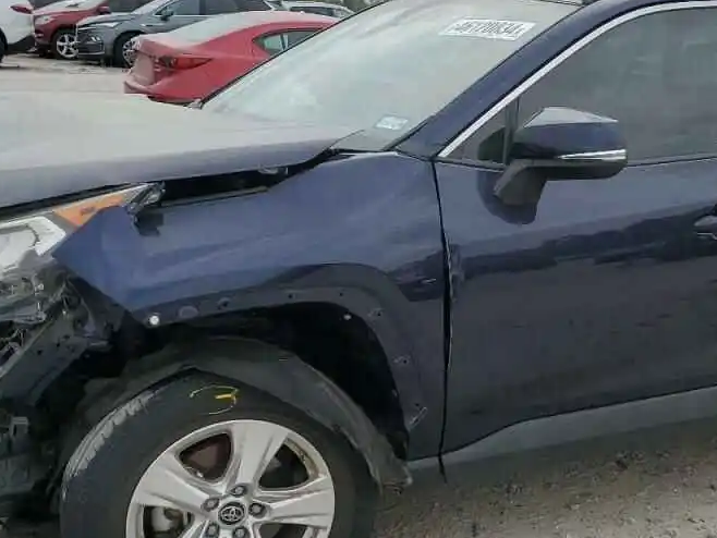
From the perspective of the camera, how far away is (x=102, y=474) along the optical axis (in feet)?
9.51

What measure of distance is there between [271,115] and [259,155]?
3.04ft

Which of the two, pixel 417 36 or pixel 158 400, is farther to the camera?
pixel 417 36

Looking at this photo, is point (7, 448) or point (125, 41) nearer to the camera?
point (7, 448)

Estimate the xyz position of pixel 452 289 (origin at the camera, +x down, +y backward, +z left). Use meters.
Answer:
(0.06, -3.18, -0.26)

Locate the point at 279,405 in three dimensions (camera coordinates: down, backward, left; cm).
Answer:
(36, -306, 21)

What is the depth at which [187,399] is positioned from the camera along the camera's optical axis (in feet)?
9.72

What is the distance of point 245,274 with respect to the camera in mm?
2946

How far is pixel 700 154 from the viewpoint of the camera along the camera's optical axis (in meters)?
3.62

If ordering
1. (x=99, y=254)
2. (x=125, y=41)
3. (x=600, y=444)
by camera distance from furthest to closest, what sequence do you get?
(x=125, y=41), (x=600, y=444), (x=99, y=254)

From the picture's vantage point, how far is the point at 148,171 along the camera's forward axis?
2.94 m

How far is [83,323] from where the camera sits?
9.39 feet

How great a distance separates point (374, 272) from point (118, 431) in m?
0.76

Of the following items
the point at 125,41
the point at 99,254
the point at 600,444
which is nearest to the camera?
the point at 99,254

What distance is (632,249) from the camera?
3.41 m

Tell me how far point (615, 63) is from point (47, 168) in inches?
67.5

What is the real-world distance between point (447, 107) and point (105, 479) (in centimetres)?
139

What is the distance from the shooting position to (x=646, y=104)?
3.61 meters

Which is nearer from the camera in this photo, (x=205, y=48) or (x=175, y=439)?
(x=175, y=439)

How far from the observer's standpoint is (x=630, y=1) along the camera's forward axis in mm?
3627

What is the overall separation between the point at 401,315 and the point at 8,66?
20.5 meters

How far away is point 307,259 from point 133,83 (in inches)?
368

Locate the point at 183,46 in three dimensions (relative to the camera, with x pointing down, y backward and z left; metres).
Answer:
(-2.19, -11.75, 1.71)
